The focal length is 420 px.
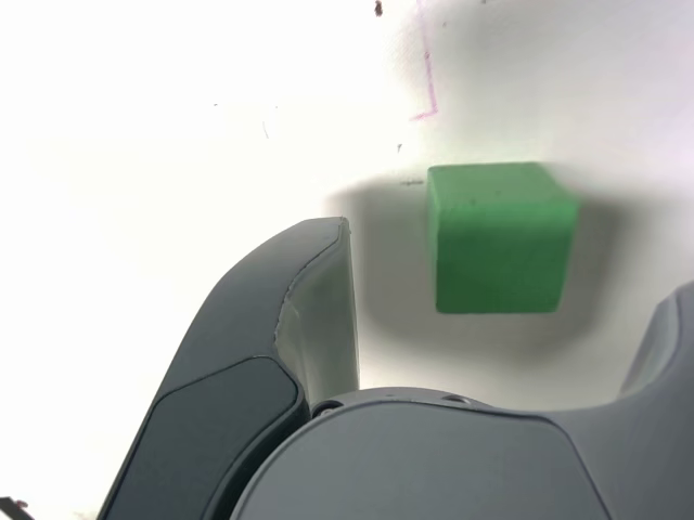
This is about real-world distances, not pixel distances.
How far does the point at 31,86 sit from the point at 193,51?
0.223 ft

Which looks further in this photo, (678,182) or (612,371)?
(612,371)

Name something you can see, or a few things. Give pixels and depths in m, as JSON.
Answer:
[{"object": "green cube", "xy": [499, 235], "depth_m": 0.126}]

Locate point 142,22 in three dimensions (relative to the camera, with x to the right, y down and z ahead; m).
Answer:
(-0.070, -0.083, 0.145)

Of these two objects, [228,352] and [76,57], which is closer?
[228,352]

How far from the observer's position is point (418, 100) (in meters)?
0.148

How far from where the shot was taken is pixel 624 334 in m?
0.186

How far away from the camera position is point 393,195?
0.166m

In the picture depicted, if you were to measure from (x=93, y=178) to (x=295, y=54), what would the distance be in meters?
0.101

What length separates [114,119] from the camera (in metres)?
0.163

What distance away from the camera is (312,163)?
0.163 meters

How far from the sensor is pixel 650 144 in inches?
5.78

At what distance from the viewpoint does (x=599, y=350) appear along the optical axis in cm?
19.2

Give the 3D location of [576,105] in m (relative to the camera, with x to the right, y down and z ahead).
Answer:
(0.079, -0.053, 0.143)

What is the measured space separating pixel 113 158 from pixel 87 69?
0.109 feet

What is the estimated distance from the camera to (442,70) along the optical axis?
0.468ft

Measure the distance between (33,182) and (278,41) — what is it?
12.4 centimetres

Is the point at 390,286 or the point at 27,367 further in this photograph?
the point at 27,367
